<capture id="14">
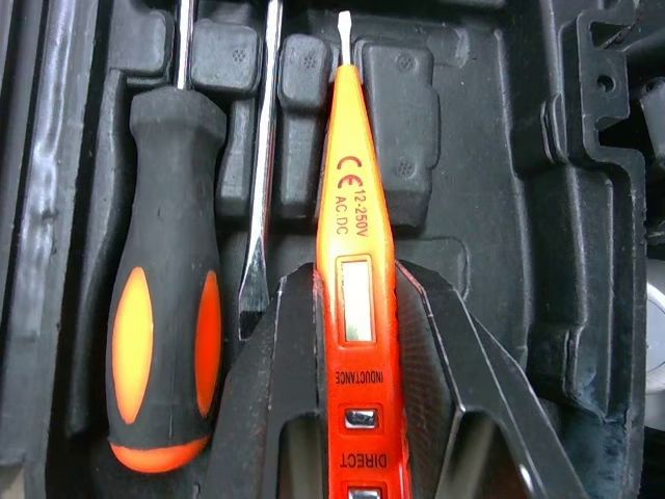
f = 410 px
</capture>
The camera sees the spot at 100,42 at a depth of 10 cm.
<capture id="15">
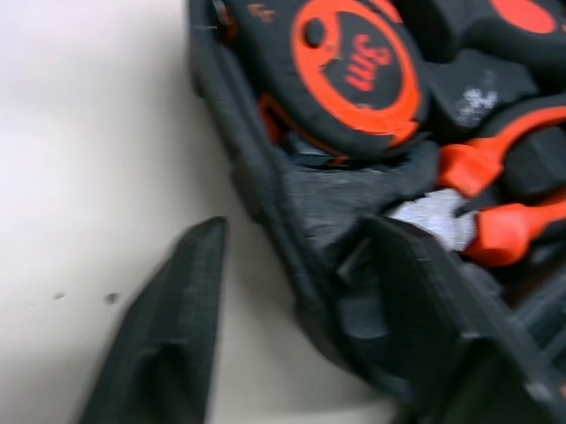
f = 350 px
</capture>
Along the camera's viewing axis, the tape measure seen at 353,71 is 11 cm out.
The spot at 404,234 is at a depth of 8 cm.
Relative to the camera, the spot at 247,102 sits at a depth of 10 cm.
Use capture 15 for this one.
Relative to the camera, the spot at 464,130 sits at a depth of 12 cm.
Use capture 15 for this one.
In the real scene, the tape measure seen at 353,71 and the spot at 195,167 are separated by 6 cm, point to point.
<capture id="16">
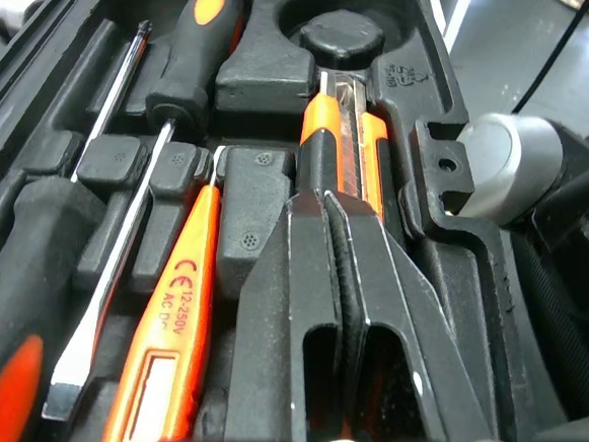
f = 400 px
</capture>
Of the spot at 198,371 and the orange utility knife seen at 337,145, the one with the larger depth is the orange utility knife seen at 337,145.
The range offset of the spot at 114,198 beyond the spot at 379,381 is 6 cm.
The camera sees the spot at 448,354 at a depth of 6 cm.
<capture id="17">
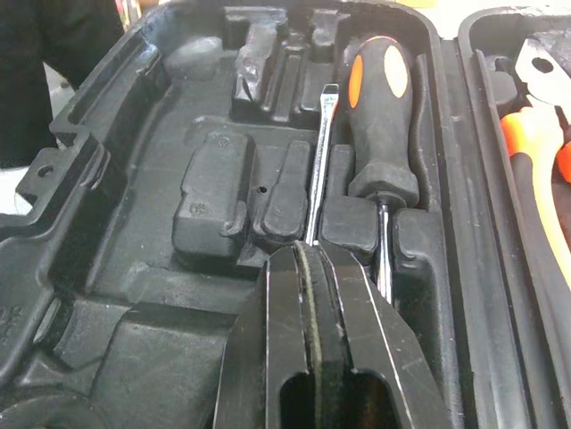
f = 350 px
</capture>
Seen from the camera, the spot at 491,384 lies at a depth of 9 cm.
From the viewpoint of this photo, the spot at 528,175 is 12 cm away.
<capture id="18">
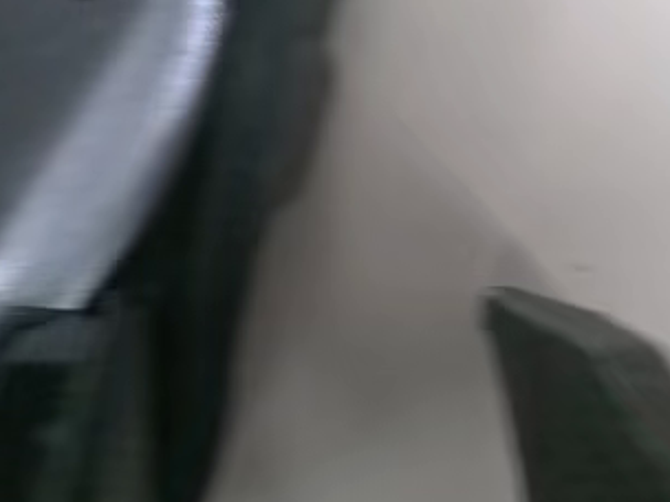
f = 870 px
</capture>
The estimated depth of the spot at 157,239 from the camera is 9 cm.
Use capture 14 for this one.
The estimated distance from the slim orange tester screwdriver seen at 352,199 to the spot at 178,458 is 7 cm.
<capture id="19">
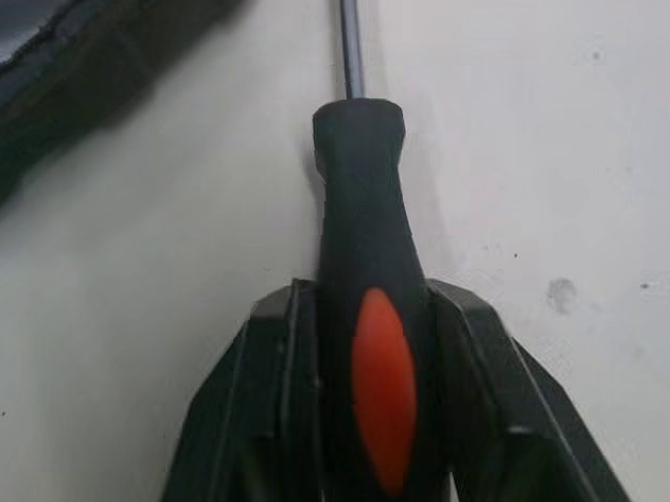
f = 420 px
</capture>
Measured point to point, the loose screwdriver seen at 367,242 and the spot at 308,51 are 7 cm apart.
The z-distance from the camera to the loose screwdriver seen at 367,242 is 9 cm.
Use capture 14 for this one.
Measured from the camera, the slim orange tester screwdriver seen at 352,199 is 9 cm away.
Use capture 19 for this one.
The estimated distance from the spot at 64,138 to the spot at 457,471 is 12 cm.
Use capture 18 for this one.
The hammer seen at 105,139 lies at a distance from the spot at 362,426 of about 5 cm.
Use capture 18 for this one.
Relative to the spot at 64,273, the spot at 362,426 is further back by 3 cm.
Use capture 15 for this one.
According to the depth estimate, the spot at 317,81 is 10 cm from the camera.
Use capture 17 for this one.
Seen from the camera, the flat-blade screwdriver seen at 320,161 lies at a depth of 13 cm.
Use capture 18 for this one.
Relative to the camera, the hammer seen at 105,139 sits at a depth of 9 cm.
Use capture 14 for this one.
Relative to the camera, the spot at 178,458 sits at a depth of 8 cm.
